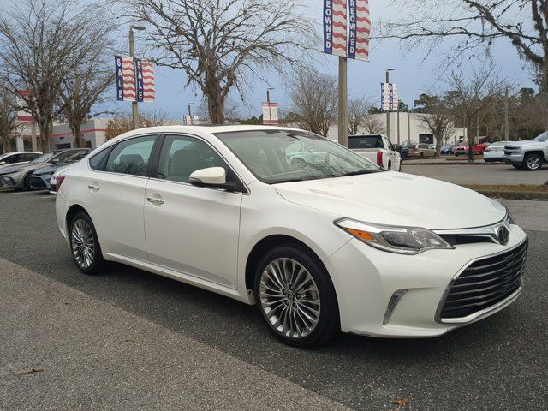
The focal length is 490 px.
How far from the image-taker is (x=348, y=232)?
9.86ft

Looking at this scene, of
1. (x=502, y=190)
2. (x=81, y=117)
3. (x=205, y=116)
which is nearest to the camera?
(x=502, y=190)

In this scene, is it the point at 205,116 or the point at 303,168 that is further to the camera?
the point at 205,116

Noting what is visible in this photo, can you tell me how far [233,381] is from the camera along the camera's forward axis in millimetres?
2957

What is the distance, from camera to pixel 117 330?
3.82 metres

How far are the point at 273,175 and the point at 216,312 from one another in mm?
1266

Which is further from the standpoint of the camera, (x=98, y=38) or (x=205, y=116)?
(x=205, y=116)

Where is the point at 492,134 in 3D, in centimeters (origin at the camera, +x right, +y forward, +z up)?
(2727, 6169, 880)

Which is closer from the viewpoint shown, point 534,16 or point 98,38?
point 534,16

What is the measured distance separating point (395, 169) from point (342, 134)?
207 inches

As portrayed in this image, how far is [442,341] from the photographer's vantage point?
3402 millimetres

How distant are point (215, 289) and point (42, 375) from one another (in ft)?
4.32

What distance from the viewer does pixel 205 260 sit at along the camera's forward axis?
3.85 meters

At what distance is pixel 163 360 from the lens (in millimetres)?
3275

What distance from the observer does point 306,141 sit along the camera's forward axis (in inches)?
180

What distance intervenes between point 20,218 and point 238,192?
810 centimetres

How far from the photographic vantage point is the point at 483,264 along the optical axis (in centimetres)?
297

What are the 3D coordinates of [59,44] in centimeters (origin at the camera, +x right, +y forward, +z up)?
(-995, 2295, 749)

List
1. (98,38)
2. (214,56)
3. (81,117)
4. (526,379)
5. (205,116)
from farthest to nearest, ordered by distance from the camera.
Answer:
(205,116) > (81,117) > (98,38) > (214,56) > (526,379)

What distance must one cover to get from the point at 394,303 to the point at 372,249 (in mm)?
339

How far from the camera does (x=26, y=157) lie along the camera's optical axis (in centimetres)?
2039

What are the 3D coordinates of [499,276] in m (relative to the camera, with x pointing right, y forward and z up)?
(1.41, 3.10, -0.45)

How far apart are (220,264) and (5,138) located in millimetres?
44426
